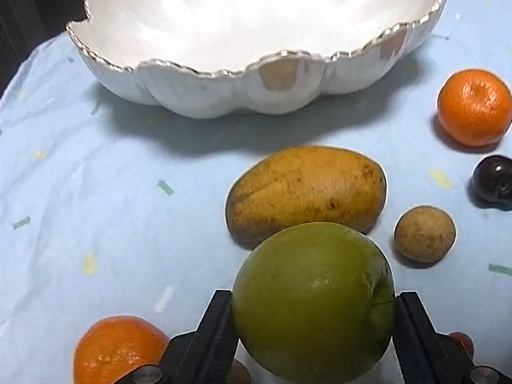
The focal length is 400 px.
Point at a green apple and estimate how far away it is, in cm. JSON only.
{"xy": [314, 295], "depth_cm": 9.5}
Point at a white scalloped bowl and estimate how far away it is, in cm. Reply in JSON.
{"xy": [253, 23], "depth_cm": 33.2}
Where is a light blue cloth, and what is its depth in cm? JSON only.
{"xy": [90, 213], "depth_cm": 20.5}
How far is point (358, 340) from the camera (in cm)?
9.7
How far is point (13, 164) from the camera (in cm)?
23.3
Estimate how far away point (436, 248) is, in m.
0.17
